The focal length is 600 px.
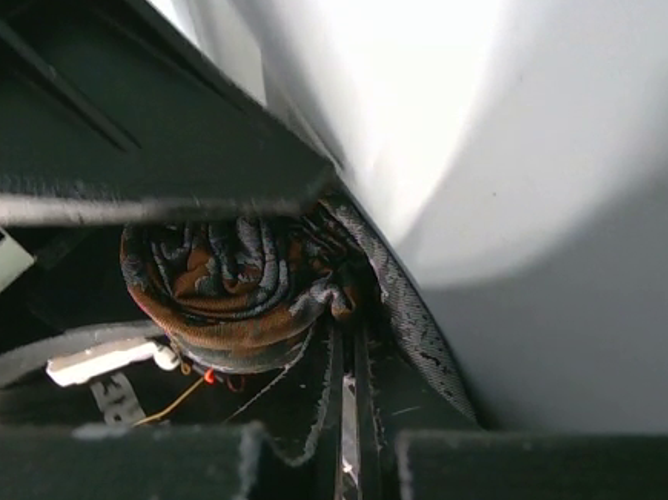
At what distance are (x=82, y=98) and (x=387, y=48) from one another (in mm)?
66

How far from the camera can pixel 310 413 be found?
0.283ft

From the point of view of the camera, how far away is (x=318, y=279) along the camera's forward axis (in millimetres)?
137

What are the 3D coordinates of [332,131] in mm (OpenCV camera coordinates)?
(-1, -25, 128)

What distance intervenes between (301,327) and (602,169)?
0.273 ft

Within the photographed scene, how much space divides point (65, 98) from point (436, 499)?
117 mm

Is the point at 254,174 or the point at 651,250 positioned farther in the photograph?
the point at 254,174

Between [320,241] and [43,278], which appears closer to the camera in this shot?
[320,241]

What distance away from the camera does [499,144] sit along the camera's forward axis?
3.01 inches

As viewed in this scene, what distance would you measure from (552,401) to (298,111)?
0.275ft

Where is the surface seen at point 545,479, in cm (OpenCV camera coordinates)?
(1.2, 1.3, 3.3)

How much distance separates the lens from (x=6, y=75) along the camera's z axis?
0.412 ft

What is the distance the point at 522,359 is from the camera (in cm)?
10.0

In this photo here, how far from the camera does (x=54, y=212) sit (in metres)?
0.121

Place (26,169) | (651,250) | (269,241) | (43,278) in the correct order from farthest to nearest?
(43,278), (269,241), (26,169), (651,250)

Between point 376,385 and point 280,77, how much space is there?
0.078 meters

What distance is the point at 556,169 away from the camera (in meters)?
0.069

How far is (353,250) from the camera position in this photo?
5.36 inches

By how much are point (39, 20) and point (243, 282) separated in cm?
7.1

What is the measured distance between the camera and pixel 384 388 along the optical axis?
9.6 centimetres

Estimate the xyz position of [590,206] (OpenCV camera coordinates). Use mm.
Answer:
(28, -5, 66)

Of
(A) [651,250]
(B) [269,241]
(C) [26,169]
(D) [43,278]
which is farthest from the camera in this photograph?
(D) [43,278]
